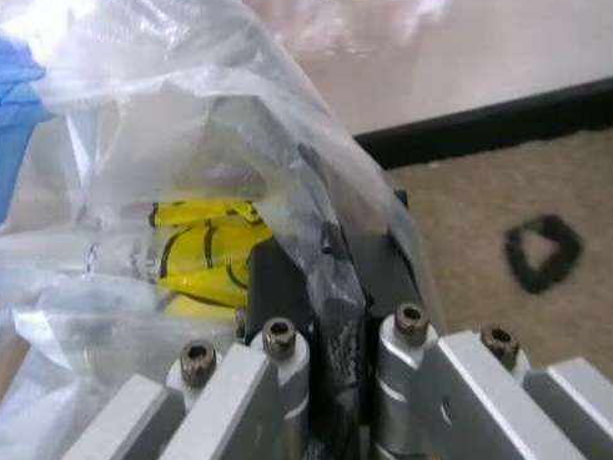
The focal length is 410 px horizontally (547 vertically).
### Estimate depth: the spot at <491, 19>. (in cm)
40.4 centimeters

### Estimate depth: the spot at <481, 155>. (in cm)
50.2 centimeters

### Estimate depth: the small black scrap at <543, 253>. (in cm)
43.3 centimeters

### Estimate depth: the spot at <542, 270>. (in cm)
42.6 centimeters

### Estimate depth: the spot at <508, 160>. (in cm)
48.7 centimeters

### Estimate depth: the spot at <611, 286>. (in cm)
39.7 centimeters

